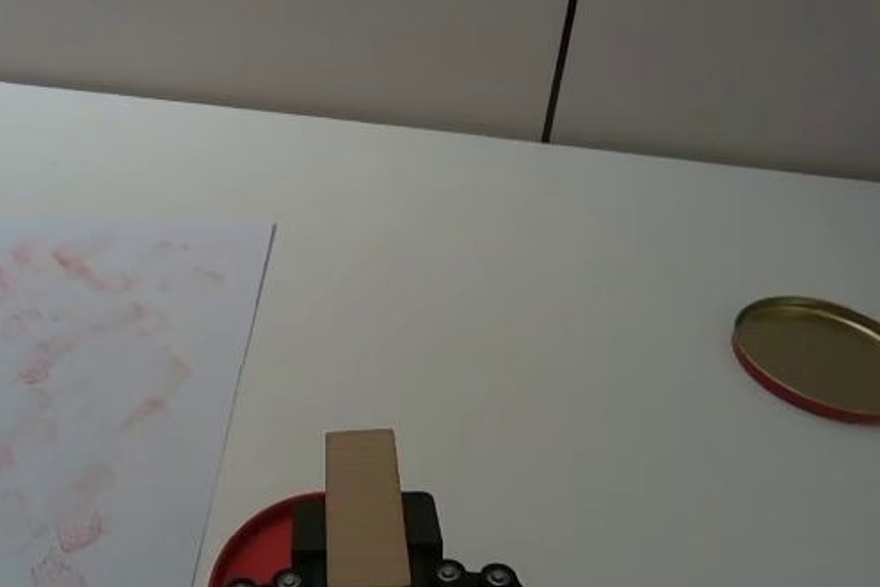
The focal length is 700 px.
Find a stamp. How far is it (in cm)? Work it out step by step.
Pixel: (365, 523)
Endpoints: (325, 543), (405, 539)
Span in the image = sqrt((405 - 325)**2 + (543 - 539)**2) = 80 px
Physical span ~ 1.7 cm
Distance from the camera = focal length * physical span / span in the image = 700 * 1.7 / 80 = 14.9 cm
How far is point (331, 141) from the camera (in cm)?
39.5
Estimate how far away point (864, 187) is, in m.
0.38
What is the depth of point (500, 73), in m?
0.41
